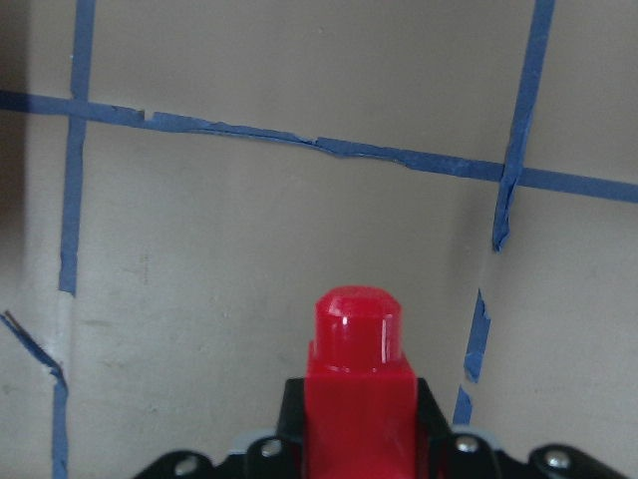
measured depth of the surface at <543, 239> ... 25 cm
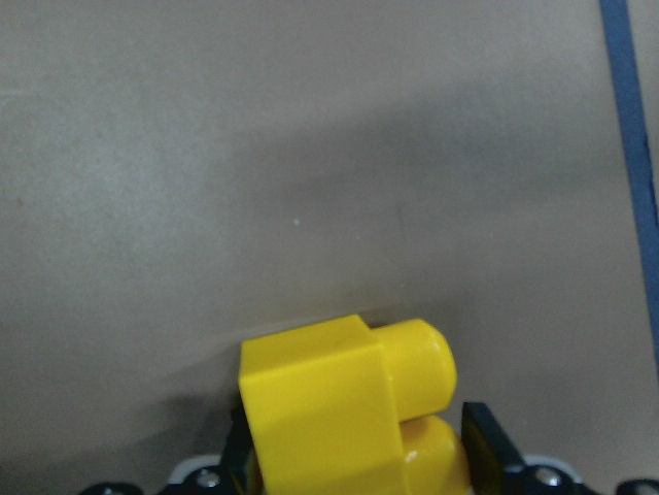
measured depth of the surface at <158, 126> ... 13 cm
